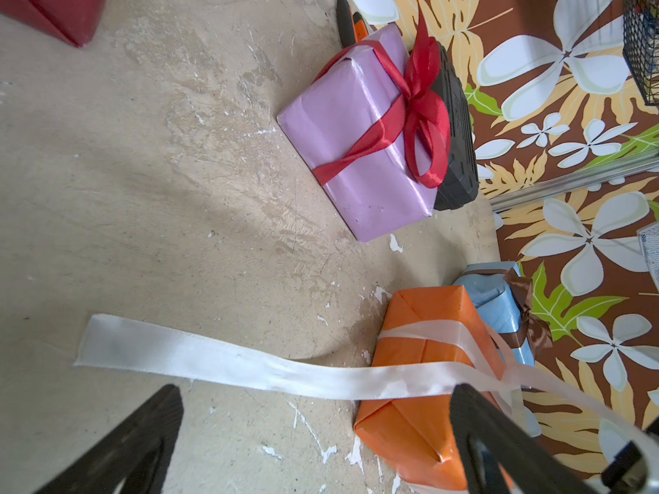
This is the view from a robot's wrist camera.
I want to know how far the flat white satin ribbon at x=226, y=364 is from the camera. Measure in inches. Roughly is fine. ~6 inches
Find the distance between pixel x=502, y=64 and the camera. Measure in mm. ~513 millimeters
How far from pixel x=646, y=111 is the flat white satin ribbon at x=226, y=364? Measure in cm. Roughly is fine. ~88 centimeters
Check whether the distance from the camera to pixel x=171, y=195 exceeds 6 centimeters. yes
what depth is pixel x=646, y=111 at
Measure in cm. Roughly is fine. ~58 centimeters
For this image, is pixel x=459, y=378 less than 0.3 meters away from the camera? yes
